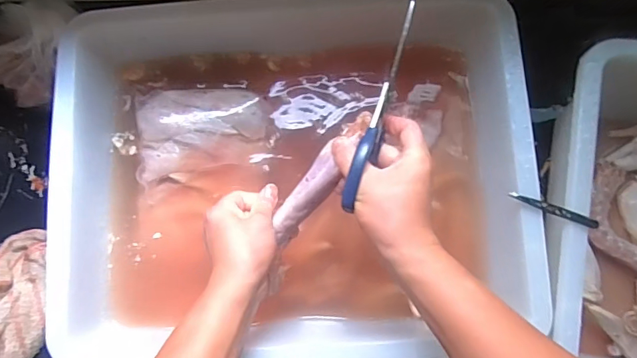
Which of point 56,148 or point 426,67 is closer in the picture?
point 56,148

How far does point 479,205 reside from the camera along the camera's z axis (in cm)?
52.6

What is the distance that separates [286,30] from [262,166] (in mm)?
178

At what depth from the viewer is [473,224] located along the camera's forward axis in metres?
0.525

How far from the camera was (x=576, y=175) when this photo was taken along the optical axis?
0.448 meters

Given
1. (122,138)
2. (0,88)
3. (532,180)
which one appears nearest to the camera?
(532,180)

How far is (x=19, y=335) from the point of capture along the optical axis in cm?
55.2

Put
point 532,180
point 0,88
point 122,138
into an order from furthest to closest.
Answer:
point 0,88 → point 122,138 → point 532,180

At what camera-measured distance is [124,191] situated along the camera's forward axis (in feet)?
1.670

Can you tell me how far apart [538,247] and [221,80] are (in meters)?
0.392

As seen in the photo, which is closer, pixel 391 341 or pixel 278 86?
pixel 391 341

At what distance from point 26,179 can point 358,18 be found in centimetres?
49.2

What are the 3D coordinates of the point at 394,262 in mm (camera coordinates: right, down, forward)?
(61, 67, 360)

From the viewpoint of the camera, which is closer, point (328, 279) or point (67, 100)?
point (67, 100)

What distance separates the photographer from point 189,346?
36.1 centimetres

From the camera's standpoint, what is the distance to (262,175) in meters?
0.540

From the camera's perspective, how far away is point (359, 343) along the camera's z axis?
0.482 metres

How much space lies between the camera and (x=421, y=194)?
367 millimetres

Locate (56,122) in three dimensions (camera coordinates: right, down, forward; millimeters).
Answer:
(-272, -58, 467)

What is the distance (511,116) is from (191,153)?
0.357 m

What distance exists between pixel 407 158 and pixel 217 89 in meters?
0.267

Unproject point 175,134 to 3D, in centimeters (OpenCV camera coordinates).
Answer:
(-16.6, -5.1, 52.3)

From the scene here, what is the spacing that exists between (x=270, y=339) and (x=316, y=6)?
1.332ft
